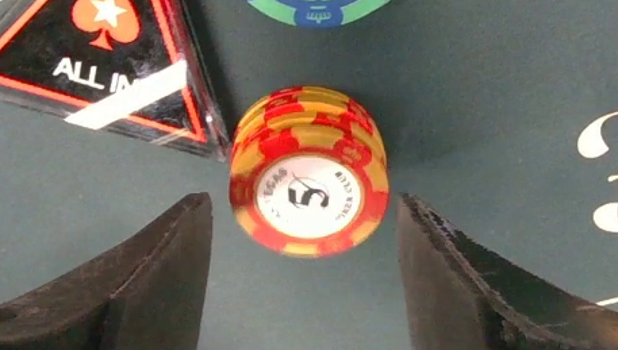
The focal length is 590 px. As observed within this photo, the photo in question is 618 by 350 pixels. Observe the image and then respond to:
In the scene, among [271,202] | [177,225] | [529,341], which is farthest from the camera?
[271,202]

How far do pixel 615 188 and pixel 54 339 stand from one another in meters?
0.154

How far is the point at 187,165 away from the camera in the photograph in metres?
0.164

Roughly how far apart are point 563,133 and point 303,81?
7.1 cm

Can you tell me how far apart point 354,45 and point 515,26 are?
0.126ft

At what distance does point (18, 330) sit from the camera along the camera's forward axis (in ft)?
0.222

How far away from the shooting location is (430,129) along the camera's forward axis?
0.511 feet

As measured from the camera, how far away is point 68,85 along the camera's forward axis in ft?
0.462

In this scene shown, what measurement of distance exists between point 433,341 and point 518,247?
80 millimetres

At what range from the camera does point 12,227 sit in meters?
0.180

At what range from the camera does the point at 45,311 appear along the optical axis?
7.8 cm

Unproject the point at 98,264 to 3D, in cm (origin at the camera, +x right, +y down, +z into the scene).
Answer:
(-3.5, 1.5, 9.9)

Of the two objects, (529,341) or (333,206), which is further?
(333,206)

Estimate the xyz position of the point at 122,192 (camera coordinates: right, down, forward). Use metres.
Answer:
(-0.054, 0.005, 0.171)

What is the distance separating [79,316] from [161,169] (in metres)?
0.093

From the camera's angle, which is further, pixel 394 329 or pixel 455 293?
pixel 394 329

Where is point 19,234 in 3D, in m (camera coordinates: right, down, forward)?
(-0.089, 0.018, 0.181)

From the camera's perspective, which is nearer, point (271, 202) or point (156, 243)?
point (156, 243)

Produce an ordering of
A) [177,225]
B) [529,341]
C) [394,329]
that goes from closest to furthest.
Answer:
[529,341] < [177,225] < [394,329]

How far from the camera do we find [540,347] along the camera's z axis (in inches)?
2.47

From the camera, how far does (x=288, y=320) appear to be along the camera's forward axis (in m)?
0.203

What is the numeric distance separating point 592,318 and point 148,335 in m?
0.064

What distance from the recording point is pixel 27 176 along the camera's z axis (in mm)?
168
